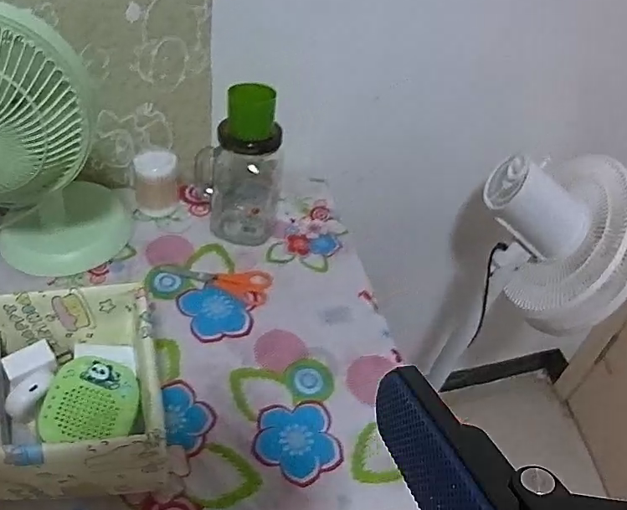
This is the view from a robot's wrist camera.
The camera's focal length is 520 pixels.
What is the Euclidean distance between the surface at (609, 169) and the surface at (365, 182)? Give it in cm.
About 41.1 cm.
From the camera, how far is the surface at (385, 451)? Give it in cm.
It's 44.8 cm away.
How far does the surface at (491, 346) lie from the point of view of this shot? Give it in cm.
The depth is 132.8 cm.
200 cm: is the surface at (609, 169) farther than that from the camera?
No.
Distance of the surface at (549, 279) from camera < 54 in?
Yes.
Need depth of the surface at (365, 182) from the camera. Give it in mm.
Depth: 811 mm.
